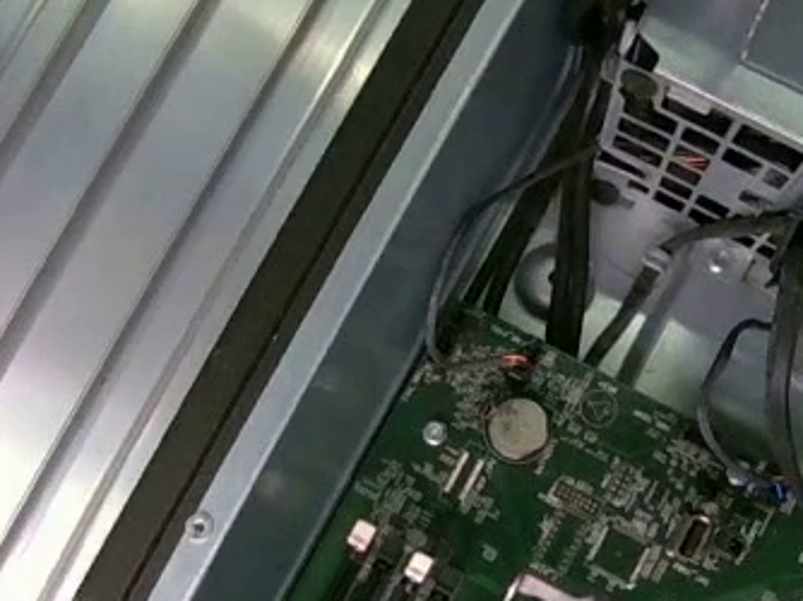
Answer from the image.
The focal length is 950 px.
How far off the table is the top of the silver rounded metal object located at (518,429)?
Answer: 32 millimeters
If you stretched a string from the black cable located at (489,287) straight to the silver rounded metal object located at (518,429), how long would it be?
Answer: 57 millimeters
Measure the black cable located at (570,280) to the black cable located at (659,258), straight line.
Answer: 32 millimeters
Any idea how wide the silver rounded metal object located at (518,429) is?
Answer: 20 millimeters
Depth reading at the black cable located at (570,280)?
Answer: 332 millimeters
